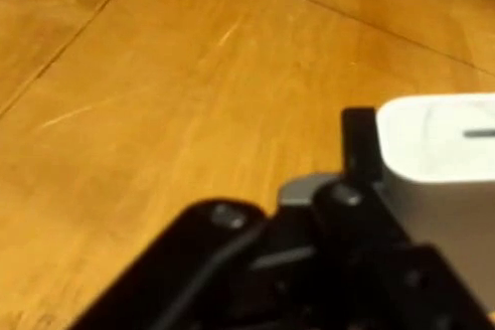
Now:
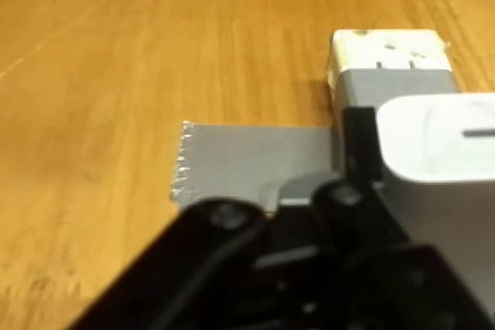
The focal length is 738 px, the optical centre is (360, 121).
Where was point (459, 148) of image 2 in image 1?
moved
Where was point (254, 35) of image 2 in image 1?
[287, 156]
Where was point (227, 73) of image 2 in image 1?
[255, 184]
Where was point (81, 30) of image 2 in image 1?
[146, 99]
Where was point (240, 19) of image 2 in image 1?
[280, 137]
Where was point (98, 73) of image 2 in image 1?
[148, 143]
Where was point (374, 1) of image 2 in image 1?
hidden
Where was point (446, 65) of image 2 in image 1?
hidden
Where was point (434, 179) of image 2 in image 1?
moved
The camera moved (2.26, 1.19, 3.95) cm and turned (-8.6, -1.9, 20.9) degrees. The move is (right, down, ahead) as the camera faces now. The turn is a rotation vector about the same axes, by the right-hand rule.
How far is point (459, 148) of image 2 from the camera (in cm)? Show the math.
Same point in image 1: it moved, so can't triangulate
Depth ≈ 14.7 cm
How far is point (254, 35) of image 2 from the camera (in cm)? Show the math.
Same point in image 1: (287, 156)
Lens distortion: small
Corrected for the turn = (287, 156) rotated by (8.6, 1.9, -20.9) degrees = (308, 67)
Parallax in x = 308 - 254 = 54 px
Pixels from centre = 308 - 360 = -52 px
Depth = (focal length * move right - pixels from centre * move ahead) / parallax = (738 * 2.26 - (-52) * 3.95) / 54 = (1667.88 - (-205.4)) / 54 = 1873.28 / 54 = 34.7 cm
